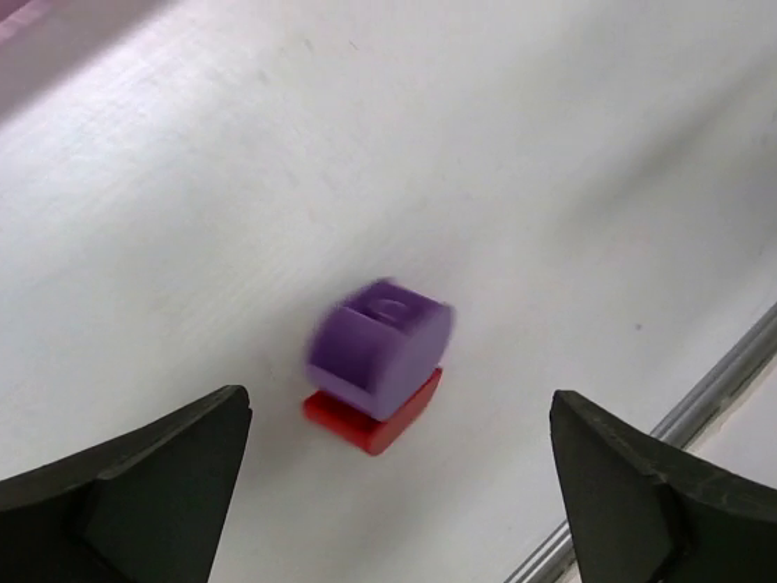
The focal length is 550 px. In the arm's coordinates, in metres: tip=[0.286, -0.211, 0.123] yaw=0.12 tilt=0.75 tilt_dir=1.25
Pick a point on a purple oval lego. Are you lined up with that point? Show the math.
Purple oval lego: at (378, 347)
Where the gripper would land, going straight down: (335, 344)
Offset right in the picture ≈ 0.013 m
Offset up in the picture ≈ 0.000 m
Picture right, in the arm's axes = (cos(yaw), sin(yaw)) = (cos(0.12), sin(0.12)) = (0.993, 0.120)
Picture up, in the arm's axes = (-sin(yaw), cos(yaw)) = (-0.120, 0.993)
Move = offset right × picture right + offset up × picture up = 0.013 × (0.993, 0.120) + 0.000 × (-0.120, 0.993) = (0.013, 0.002) m
Target = tip + move = (0.286, -0.211) + (0.013, 0.002) = (0.299, -0.209) m
Length of the move = √(0.013² + 0.002²) = 0.013 m
Lined up (within 0.02 m)? 0.013 < 0.02, so yes
